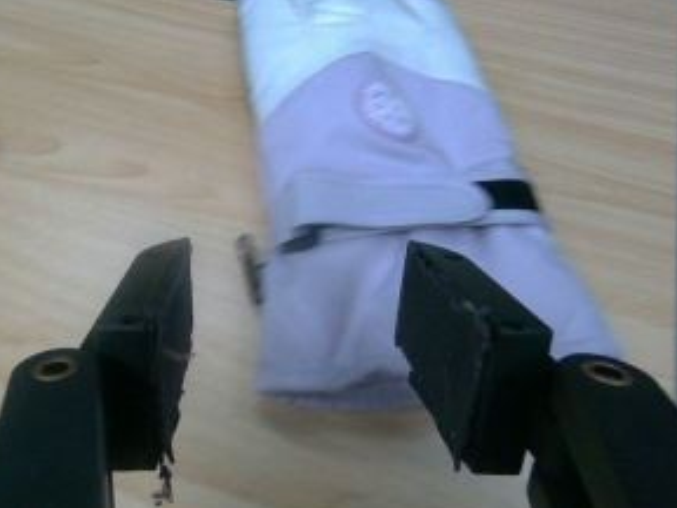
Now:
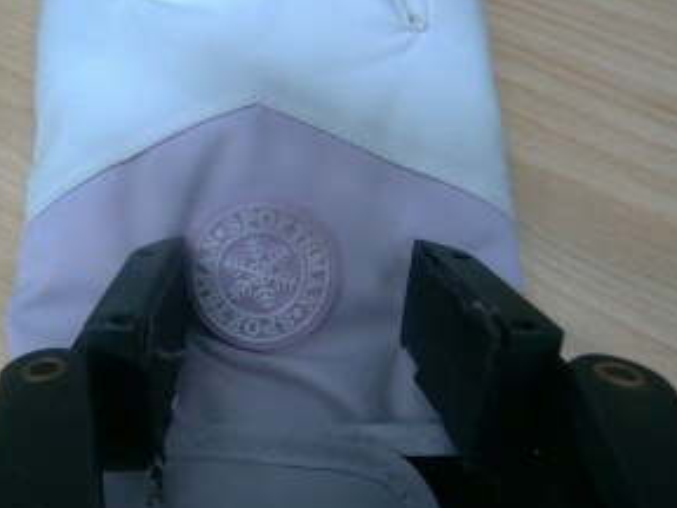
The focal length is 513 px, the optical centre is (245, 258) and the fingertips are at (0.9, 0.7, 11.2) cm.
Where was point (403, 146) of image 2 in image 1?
[432, 71]
